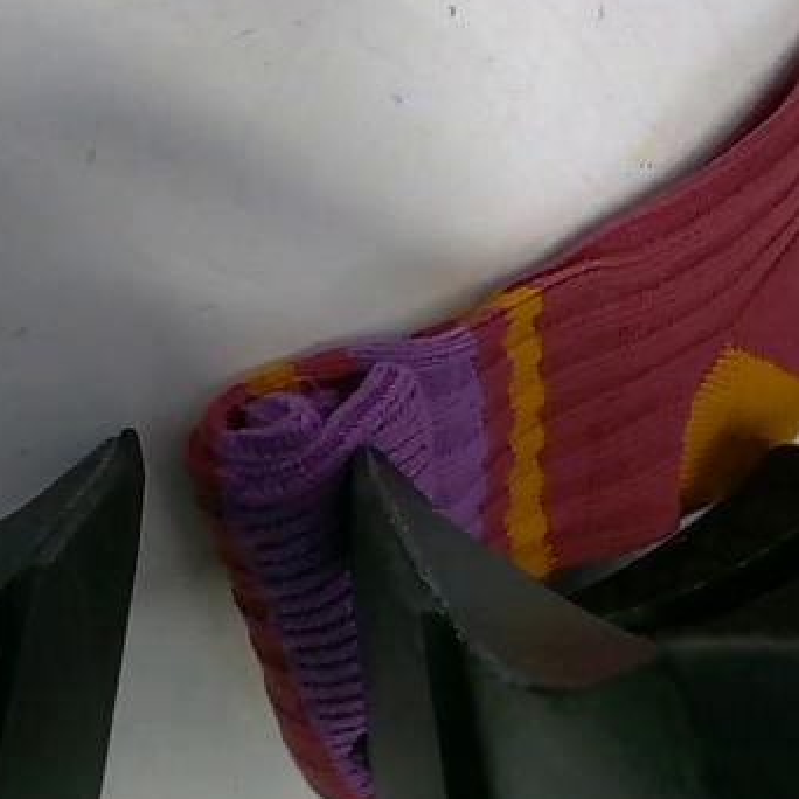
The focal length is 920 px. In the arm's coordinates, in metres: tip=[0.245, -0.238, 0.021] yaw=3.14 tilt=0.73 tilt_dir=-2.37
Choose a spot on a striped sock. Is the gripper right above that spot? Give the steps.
Striped sock: pixel (659, 321)
Where the gripper would land: (242, 460)
Offset right in the image: about 0.104 m
Offset up in the image: about 0.003 m
Image right, in the arm's axes = (cos(yaw), sin(yaw)) = (cos(3.14), sin(3.14)) = (-1.000, 0.002)
Image up, in the arm's axes = (-sin(yaw), cos(yaw)) = (-0.002, -1.000)
Move = offset right * image right + offset up * image up = 0.104 * (-1.000, 0.002) + 0.003 * (-0.002, -1.000) = (-0.104, -0.003) m
Goal = tip + move = (0.245, -0.238) + (-0.104, -0.003) = (0.141, -0.241) m
Length of the move = sqrt((-0.104)^2 + (-0.003)^2) = 0.104 m
Lined up (within 0.02 m)? 0.104 >= 0.02, so no
